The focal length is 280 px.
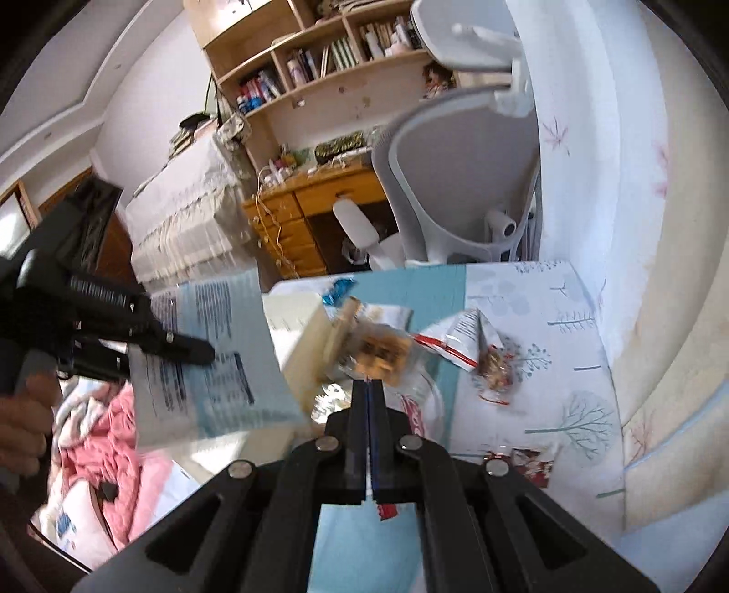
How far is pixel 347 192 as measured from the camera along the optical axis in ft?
3.745

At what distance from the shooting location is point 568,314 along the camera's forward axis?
13.45 inches

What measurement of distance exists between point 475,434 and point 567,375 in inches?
5.69

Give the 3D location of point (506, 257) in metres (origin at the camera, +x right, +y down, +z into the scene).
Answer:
(0.336, -0.134, 0.598)

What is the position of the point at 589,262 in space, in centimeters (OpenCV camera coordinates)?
(36.8, -8.3, 34.6)

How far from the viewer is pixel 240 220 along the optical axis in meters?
1.418

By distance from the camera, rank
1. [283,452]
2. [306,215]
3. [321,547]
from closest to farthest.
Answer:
[321,547] → [283,452] → [306,215]

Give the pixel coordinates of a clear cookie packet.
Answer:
(381, 351)

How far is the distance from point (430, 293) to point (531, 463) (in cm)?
31.4

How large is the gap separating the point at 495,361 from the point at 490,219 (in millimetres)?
395

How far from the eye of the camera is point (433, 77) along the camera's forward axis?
3.197 feet

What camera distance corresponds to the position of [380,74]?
1.083 m

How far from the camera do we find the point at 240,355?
0.191 m

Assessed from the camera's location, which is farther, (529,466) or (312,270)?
(312,270)

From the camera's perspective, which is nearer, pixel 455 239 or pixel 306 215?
pixel 455 239

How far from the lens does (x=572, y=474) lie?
20.0 centimetres

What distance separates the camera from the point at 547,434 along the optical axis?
0.244m

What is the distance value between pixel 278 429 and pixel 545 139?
55.2cm
